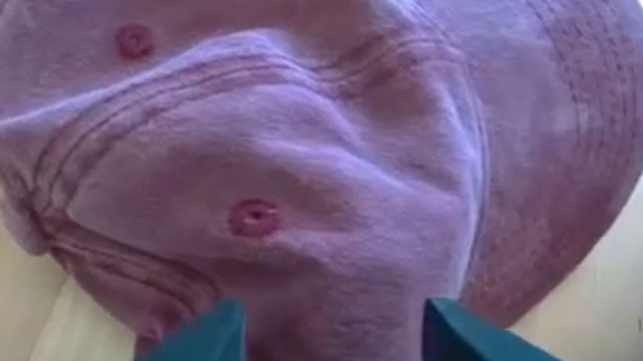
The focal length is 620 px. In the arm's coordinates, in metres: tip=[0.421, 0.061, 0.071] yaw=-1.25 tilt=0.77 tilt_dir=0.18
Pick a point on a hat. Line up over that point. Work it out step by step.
Hat: at (300, 127)
Spot straight below the gripper: (307, 340)
Gap right in the picture ≈ -0.001 m
Gap up in the picture ≈ 0.044 m
Picture right, in the arm's axes = (cos(yaw), sin(yaw)) = (cos(-1.25), sin(-1.25)) = (0.315, -0.949)
Picture up, in the arm's axes = (-sin(yaw), cos(yaw)) = (0.949, 0.315)
Move = gap right × picture right + gap up × picture up = -0.001 × (0.315, -0.949) + 0.044 × (0.949, 0.315) = (0.041, 0.015) m
New position = tip + move = (0.421, 0.061) + (0.041, 0.015) = (0.462, 0.076) m
Distance to move = √(0.041² + 0.015²) = 0.044 m
Lined up before moving (within 0.02 m)? 0.044 ≥ 0.02, so no
